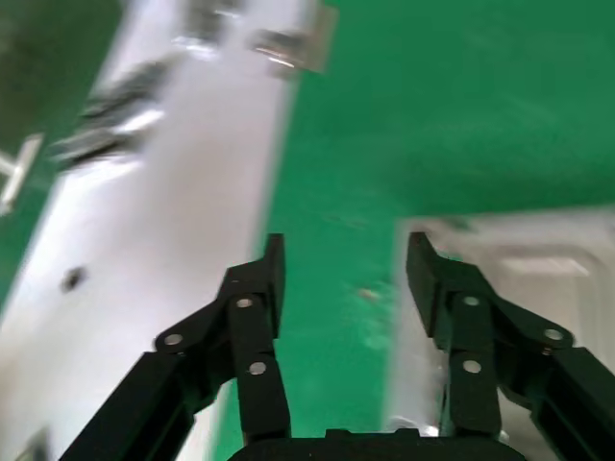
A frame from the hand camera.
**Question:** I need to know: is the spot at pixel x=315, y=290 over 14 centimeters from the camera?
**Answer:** Yes

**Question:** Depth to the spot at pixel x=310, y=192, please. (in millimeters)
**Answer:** 287

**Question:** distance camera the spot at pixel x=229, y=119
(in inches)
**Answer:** 21.2

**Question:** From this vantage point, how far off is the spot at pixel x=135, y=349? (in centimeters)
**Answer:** 45.0

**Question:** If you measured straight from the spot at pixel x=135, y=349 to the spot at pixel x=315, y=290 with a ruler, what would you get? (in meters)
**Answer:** 0.286

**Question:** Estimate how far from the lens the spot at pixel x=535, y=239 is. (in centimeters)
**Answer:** 20.9

